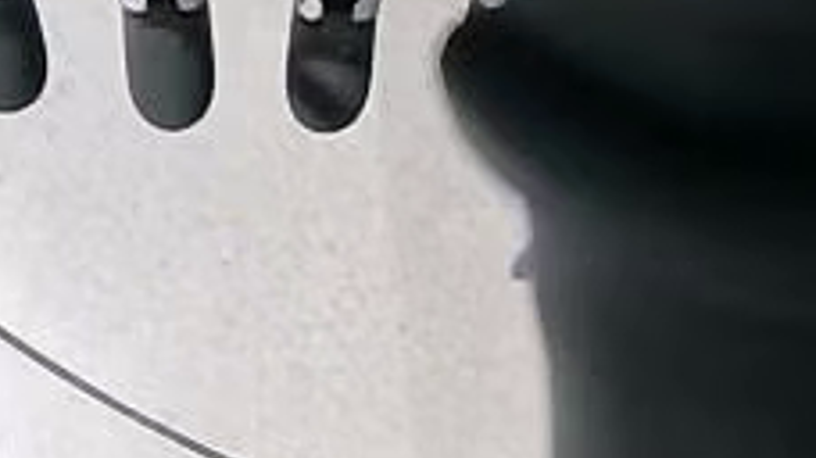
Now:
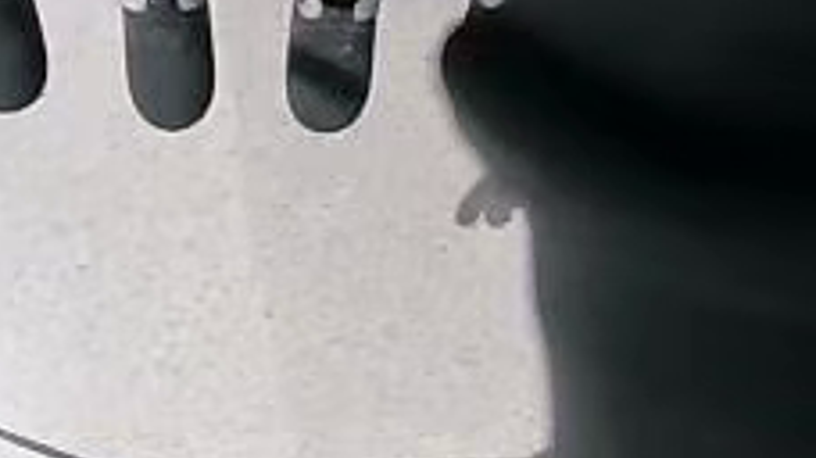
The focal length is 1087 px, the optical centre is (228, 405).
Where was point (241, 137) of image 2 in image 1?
[381, 145]
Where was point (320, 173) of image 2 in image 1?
[464, 190]
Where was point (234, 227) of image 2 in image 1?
[379, 237]
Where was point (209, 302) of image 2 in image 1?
[347, 309]
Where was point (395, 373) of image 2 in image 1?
[527, 398]
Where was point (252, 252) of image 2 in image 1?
[394, 263]
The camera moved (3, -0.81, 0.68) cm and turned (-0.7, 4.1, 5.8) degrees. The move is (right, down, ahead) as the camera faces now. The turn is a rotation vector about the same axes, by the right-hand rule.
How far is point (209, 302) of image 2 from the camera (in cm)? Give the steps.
Match in image 1: (347, 309)
Lens distortion: small
Corrected for the turn = (347, 309) rotated by (0.7, -4.1, -5.8) degrees = (258, 289)
Parallax in x = 258 − 209 = 49 px
Pixels from centre = 258 − 228 = 30 px
Depth = (focal length × move right − pixels from centre × move ahead) / parallax = (1087 × 3 − 30 × 0.68) / 49 = (3261 − 20.4) / 49 = 3240.6 / 49 = 66.1 cm
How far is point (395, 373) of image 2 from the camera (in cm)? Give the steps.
Match in image 1: (527, 398)
Lens distortion: small
Corrected for the turn = (527, 398) rotated by (0.7, -4.1, -5.8) degrees = (442, 359)
Parallax in x = 442 − 395 = 47 px
Pixels from centre = 442 − 228 = 214 px
Depth = (focal length × move right − pixels from centre × move ahead) / parallax = (1087 × 3 − 214 × 0.68) / 47 = (3261 − 145.52) / 47 = 3115.48 / 47 = 66.3 cm
